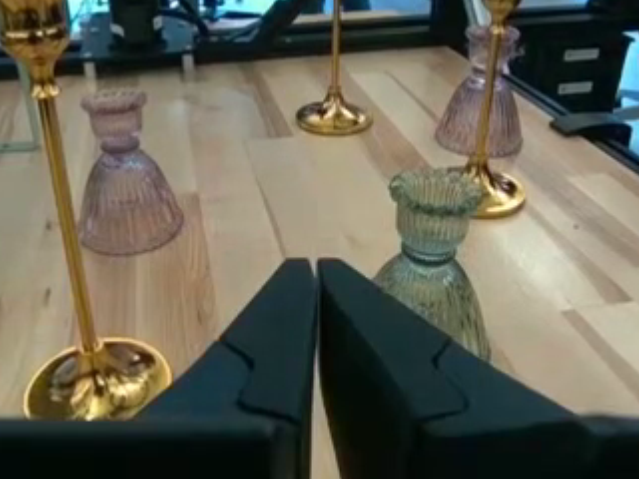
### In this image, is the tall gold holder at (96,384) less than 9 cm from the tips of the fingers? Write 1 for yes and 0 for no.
0

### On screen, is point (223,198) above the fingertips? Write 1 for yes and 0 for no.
1

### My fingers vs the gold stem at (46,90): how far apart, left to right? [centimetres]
8.7 cm to the left

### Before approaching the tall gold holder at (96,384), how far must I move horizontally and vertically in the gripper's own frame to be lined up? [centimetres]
8.3 cm to the left, 12.8 cm down

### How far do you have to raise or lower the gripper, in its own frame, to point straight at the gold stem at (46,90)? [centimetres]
0.6 cm up

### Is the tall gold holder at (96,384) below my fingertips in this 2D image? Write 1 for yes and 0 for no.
1

